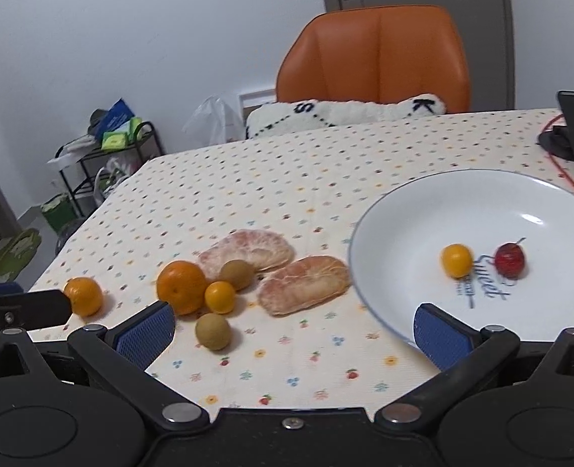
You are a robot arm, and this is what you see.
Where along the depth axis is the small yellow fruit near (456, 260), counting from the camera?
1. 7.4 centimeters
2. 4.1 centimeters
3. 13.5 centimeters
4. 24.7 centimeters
4

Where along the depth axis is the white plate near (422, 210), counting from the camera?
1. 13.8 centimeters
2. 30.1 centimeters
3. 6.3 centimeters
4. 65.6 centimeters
2

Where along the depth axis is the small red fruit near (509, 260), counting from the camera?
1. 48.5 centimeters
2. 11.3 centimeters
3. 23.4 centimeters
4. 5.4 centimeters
3

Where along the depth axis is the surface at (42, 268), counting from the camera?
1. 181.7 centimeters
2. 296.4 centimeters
1

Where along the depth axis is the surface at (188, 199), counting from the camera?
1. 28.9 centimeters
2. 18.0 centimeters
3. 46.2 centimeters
3

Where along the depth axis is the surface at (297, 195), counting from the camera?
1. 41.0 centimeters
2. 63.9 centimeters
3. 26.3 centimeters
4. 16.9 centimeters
1

